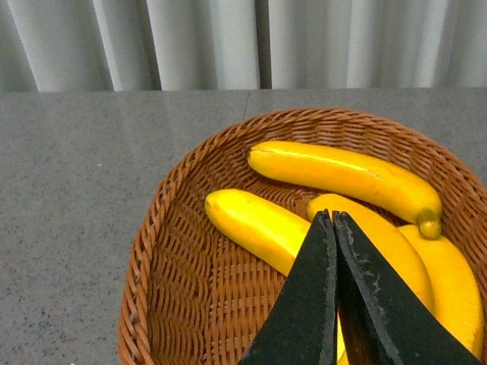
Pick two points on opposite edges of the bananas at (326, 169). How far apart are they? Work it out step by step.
True span ≈ 17.4 cm
Endpoints: (259, 143), (441, 213)
Apparent span = √((441 - 259)² + (213 - 143)²) = 195 px
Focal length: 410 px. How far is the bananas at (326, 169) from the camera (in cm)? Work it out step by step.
Depth = focal length × true span / apparent span = 410 × 17.4 / 195 = 36.6 cm
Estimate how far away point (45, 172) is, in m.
0.45
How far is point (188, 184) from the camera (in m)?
0.34
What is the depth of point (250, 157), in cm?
39.0
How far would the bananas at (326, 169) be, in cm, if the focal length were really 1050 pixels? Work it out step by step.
Depth = focal length × true span / apparent span = 1050 × 17.4 / 195 = 93.7 cm
